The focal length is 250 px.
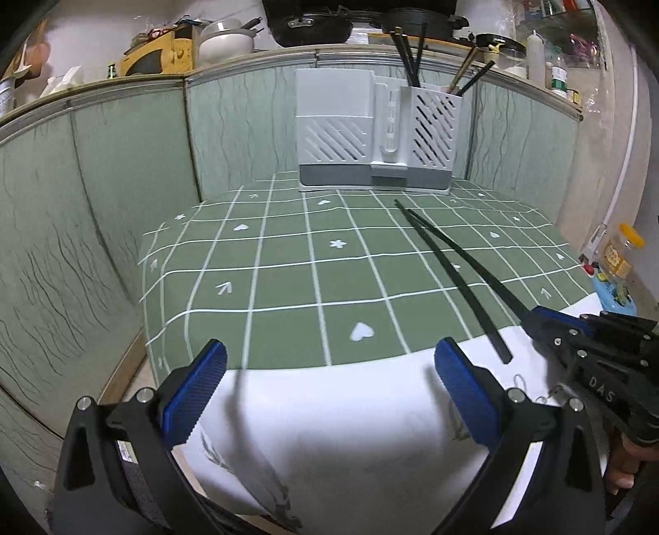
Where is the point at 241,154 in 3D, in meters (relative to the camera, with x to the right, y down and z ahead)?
(-0.278, -0.374, 0.705)

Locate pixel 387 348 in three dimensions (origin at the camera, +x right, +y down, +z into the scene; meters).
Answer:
(0.035, 0.046, 0.146)

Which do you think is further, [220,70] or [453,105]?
[220,70]

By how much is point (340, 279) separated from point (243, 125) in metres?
0.695

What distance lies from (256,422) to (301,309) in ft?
0.269

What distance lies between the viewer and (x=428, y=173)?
1.106ft

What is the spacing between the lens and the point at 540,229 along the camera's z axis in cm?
28.3

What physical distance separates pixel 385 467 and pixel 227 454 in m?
0.078

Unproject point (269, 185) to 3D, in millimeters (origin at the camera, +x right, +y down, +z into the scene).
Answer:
(-96, -140, 382)

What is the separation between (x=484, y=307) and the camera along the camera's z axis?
168 millimetres

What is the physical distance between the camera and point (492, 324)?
0.154 m

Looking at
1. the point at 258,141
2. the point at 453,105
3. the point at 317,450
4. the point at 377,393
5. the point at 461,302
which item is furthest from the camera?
the point at 258,141

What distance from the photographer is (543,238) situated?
0.866 feet

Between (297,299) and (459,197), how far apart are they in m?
0.325

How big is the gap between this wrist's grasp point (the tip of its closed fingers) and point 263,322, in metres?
0.053

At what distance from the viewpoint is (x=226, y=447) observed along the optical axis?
0.098m

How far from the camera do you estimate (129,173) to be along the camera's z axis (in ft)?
1.545

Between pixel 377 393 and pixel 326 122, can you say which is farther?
pixel 326 122

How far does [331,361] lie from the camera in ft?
0.457

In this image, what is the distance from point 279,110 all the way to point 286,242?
0.584 m

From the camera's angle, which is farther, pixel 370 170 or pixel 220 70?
pixel 220 70

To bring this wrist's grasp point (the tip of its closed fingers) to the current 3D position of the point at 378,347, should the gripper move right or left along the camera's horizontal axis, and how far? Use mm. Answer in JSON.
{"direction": "right", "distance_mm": 30}

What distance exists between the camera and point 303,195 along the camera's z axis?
1.118 ft

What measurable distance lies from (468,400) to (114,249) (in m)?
0.717

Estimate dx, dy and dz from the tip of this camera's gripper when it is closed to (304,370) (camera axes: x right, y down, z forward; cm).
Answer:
(-1.4, 2.0, 0.3)

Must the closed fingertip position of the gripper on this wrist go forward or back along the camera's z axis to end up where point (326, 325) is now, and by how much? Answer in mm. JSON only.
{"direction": "forward", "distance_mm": 30}

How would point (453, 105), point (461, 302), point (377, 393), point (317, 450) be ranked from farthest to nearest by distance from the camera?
point (453, 105) > point (461, 302) > point (377, 393) > point (317, 450)
